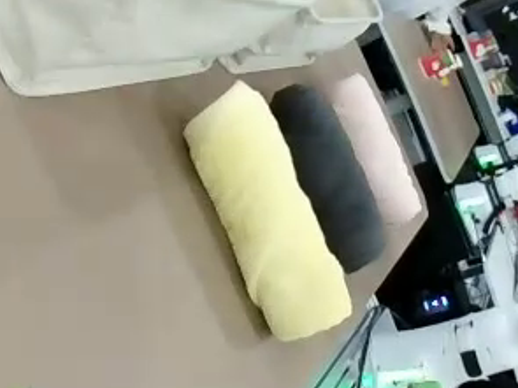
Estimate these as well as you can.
I need the actual distance from the dark grey towel located at [332, 178] to the yellow towel located at [239, 151], not the on-screen one. I need it in m.
=> My estimate is 0.170m.
real length of the yellow towel located at [239, 151] in m?
=> That's around 0.210m.
The yellow towel located at [239, 151] — depth in m?
=> It's 0.524m away.
How much is the width of the yellow towel located at [239, 151] in m?
=> Somewhere near 0.072m.
Find the distance between the dark grey towel located at [332, 178] and the camera. I need it in m.
=> It's roughly 0.659m from the lens.
